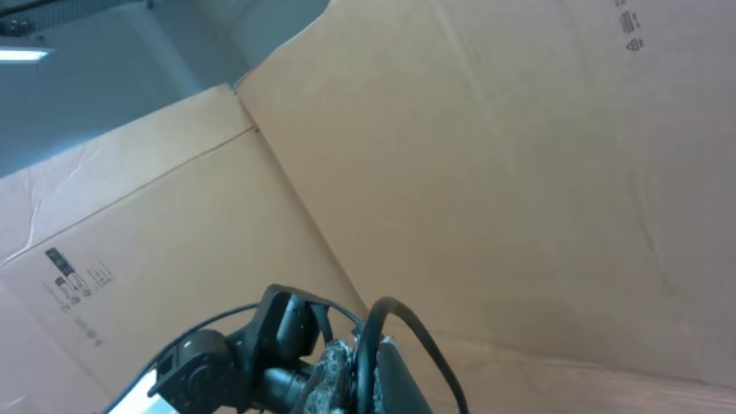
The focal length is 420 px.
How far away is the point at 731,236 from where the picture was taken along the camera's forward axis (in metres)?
0.461

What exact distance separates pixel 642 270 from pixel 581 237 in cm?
8.7

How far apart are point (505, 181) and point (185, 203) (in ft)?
2.621

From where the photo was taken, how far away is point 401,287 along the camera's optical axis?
100.6 centimetres

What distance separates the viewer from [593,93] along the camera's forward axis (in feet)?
1.548

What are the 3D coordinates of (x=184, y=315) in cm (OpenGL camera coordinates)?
(-45.6, -26.9, -102.7)

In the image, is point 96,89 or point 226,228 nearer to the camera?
point 226,228

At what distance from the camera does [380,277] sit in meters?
1.047

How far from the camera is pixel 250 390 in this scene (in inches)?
15.94

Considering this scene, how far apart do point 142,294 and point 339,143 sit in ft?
1.964

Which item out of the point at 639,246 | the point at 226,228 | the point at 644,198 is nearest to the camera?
the point at 644,198

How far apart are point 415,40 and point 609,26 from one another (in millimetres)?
256

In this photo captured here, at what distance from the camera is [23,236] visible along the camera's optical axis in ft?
2.818

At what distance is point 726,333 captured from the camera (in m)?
0.529

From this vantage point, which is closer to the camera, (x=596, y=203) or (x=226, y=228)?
(x=596, y=203)

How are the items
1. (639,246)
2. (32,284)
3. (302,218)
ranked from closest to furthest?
1. (639,246)
2. (32,284)
3. (302,218)

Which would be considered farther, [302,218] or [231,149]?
[302,218]

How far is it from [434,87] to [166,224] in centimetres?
75.6

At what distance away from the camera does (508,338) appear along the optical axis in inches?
33.11

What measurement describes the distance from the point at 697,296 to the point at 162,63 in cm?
278.0

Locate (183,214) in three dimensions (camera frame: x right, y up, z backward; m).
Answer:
(-0.467, -0.019, -1.049)

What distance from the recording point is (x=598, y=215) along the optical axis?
1.816 feet

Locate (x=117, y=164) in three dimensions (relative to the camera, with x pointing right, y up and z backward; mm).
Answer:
(-591, 99, -980)
